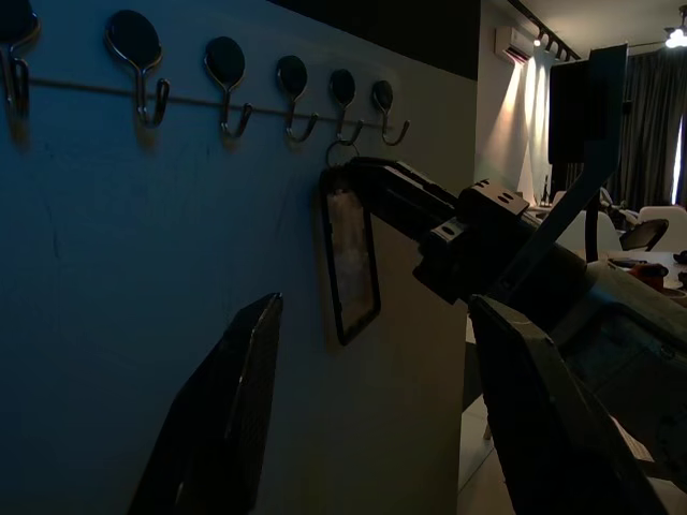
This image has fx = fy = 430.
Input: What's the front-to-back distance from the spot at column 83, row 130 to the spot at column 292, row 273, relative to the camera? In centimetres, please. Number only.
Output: 8.9
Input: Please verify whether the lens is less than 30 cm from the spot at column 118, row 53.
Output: yes
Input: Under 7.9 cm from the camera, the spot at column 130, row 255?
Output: no
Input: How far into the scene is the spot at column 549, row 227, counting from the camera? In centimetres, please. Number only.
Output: 18.4
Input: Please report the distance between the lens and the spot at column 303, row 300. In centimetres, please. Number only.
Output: 25.0
